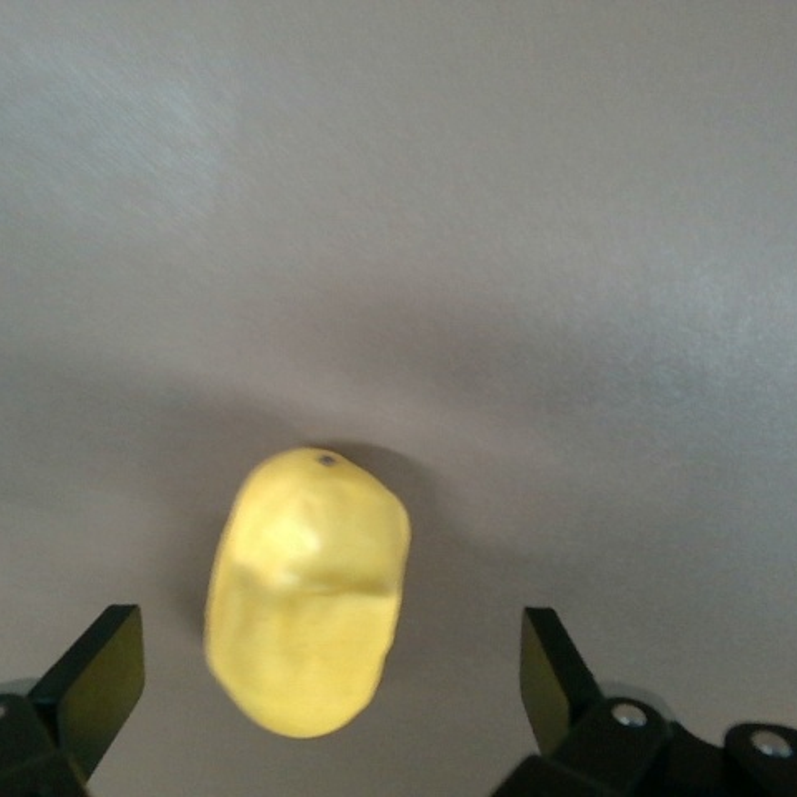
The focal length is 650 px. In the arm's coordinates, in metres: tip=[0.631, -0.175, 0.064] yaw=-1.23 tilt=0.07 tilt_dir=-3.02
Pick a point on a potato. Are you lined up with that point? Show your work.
Potato: at (311, 581)
Where the gripper would land: (333, 648)
Offset right in the image ≈ -0.004 m
Offset up in the image ≈ 0.021 m
Image right, in the arm's axes = (cos(yaw), sin(yaw)) = (cos(-1.23), sin(-1.23)) = (0.334, -0.942)
Image up, in the arm's axes = (-sin(yaw), cos(yaw)) = (0.942, 0.334)
Move = offset right * image right + offset up * image up = -0.004 * (0.334, -0.942) + 0.021 * (0.942, 0.334) = (0.018, 0.011) m
New position = tip + move = (0.631, -0.175) + (0.018, 0.011) = (0.649, -0.164) m
Distance to move = sqrt(0.018^2 + 0.011^2) = 0.021 m
Lined up (within 0.02 m)? 0.021 >= 0.02, so no
